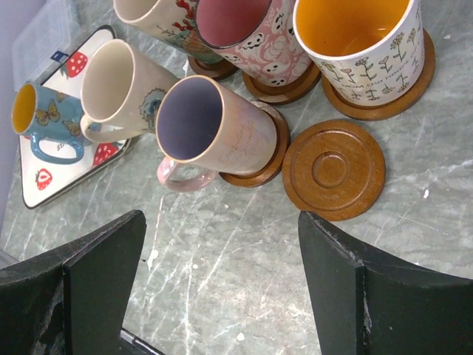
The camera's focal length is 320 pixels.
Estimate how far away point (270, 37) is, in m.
0.293
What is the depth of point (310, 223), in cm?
12.5
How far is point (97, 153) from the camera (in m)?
0.580
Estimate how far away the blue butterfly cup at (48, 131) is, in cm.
52.9
